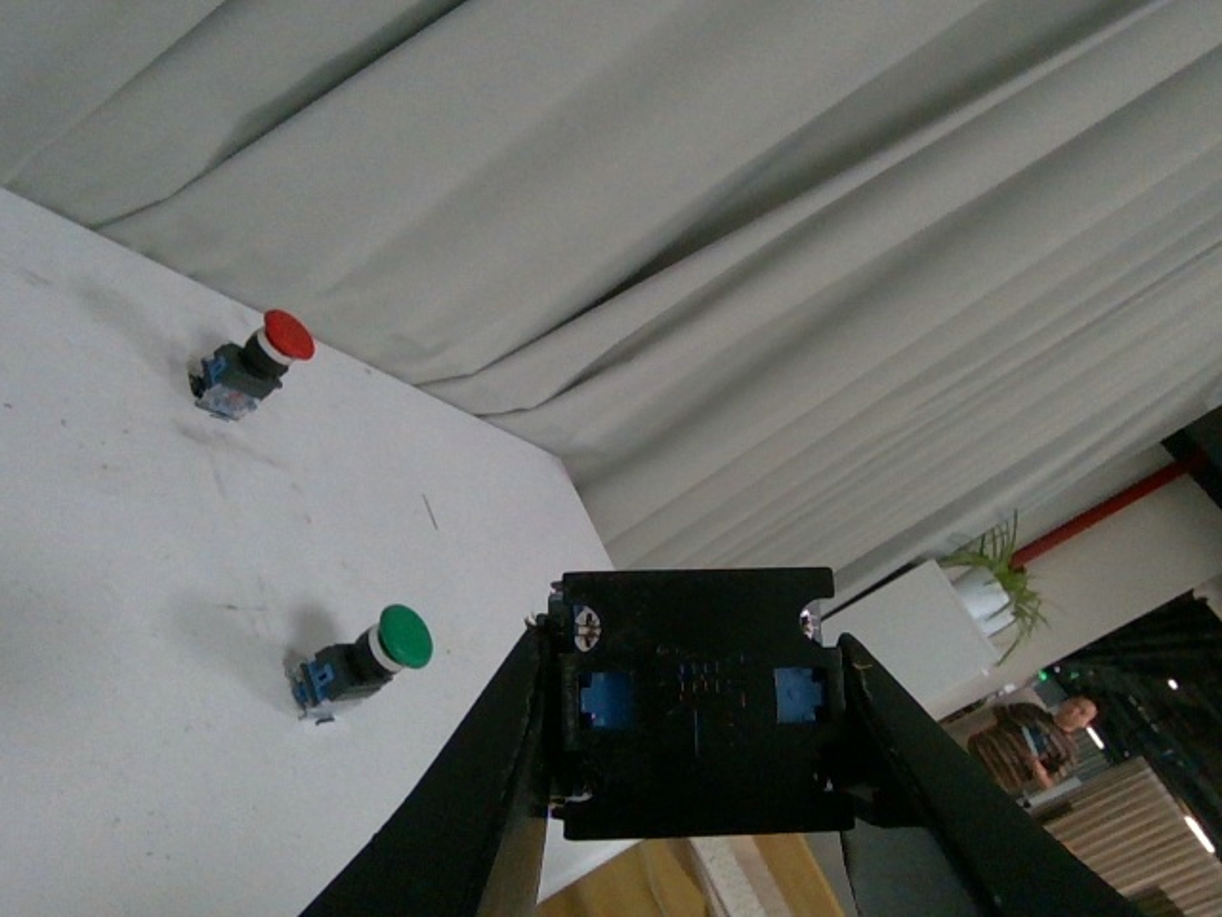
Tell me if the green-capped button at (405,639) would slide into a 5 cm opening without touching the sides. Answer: Yes
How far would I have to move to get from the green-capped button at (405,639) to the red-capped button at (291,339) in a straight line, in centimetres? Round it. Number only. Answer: 21
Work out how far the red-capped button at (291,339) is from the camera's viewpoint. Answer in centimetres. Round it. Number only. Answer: 48
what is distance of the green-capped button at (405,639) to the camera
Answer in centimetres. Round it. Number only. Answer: 42
